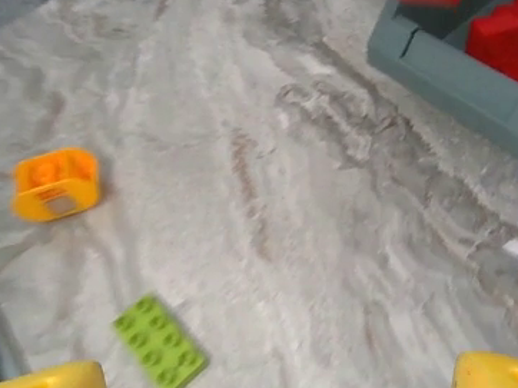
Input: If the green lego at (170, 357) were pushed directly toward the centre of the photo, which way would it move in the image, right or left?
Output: Right.
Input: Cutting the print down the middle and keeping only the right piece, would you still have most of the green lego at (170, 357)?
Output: No.
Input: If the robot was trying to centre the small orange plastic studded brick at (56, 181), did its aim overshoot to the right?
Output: Yes.
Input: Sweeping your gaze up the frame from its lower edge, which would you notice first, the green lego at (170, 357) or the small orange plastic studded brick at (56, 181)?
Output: The green lego.
